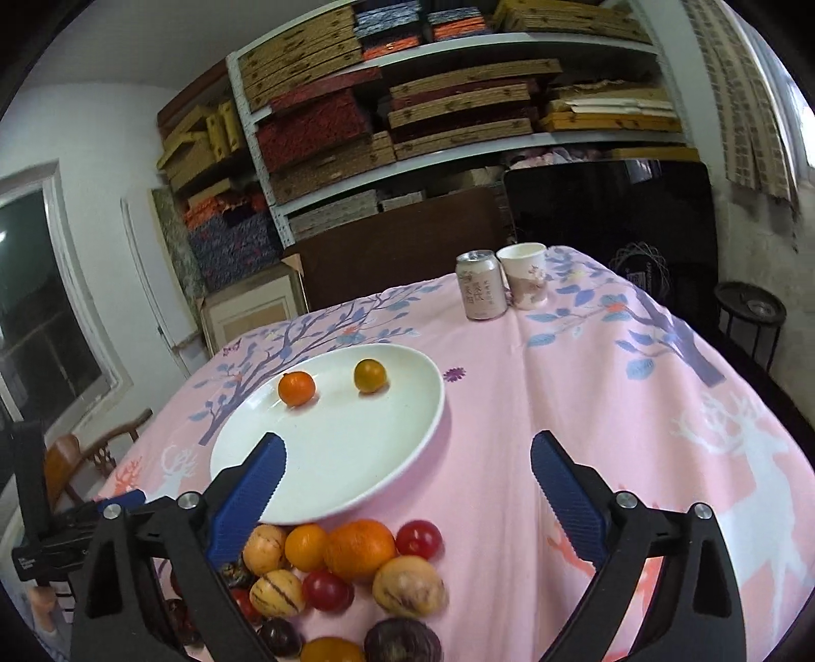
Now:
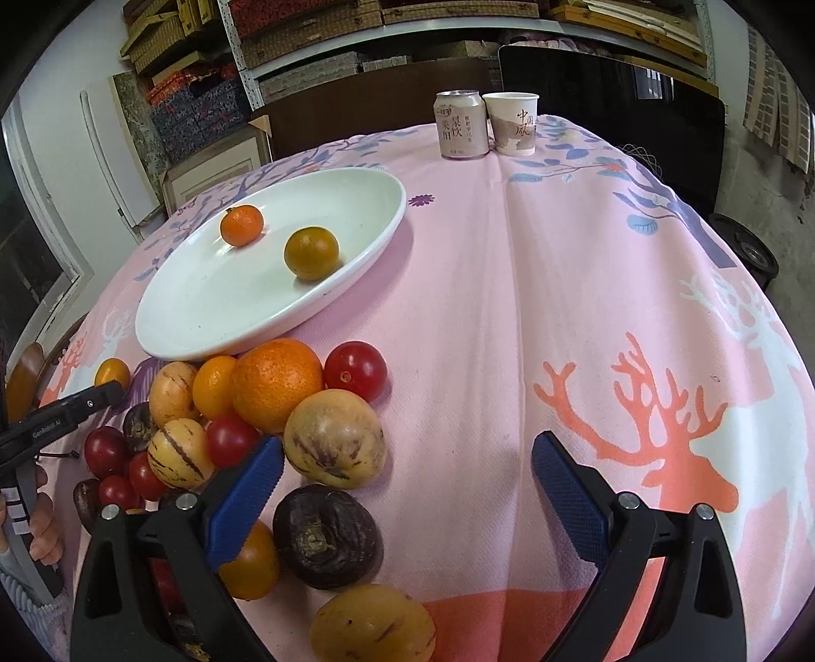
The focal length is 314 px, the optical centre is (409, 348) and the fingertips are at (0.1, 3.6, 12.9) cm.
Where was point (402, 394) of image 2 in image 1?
[453, 552]
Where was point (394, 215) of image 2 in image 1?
[437, 411]
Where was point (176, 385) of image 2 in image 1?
[270, 544]
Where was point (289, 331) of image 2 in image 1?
[362, 506]
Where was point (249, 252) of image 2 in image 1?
[306, 417]
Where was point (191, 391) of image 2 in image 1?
[283, 549]
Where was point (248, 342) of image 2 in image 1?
[331, 516]
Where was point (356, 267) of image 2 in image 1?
[413, 462]
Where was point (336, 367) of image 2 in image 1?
[406, 539]
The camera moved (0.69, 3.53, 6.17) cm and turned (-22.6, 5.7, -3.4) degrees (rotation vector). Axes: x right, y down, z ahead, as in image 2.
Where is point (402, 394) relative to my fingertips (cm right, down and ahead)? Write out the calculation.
In image 1: (453, 552)
Lens distortion: too large to triangulate
Estimated depth ≈ 14.9 cm
Right of the camera = (x - centre x) * depth / focal length = (402 - 409) * 14.9 / 314 = -0.3 cm
Down from the camera = (y - centre y) * depth / focal length = (394 - 348) * 14.9 / 314 = 2.2 cm
From the fingertips = (right, down, depth) - fingertips = (-0.3, 2.2, 14.9) - (0.1, 3.6, 12.9) = (-0.4, -1.4, 2.0) cm
Would closing now pinch that exact spot? no
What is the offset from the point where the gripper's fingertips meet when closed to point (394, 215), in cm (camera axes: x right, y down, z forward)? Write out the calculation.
In image 1: (437, 411)
Lens distortion: too large to triangulate
Estimated depth ≈ 19.0 cm
Right of the camera ≈ -1.0 cm
Down from the camera ≈ -8.5 cm
From the fingertips = (right, down, depth) - fingertips = (-1.0, -8.5, 19.0) - (0.1, 3.6, 12.9) = (-1.1, -12.1, 6.1) cm
Would closing now pinch that exact spot? no
